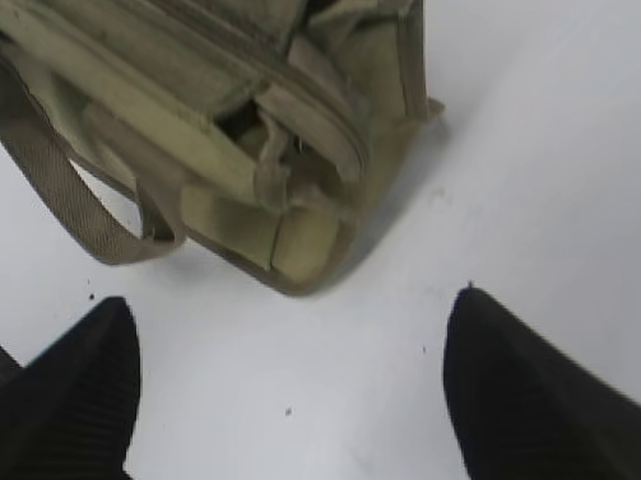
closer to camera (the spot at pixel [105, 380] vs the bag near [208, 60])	spot at pixel [105, 380]
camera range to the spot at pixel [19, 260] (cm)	44
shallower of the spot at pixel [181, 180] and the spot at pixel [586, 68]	spot at pixel [181, 180]
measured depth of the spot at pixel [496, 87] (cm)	43
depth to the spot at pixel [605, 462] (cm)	7
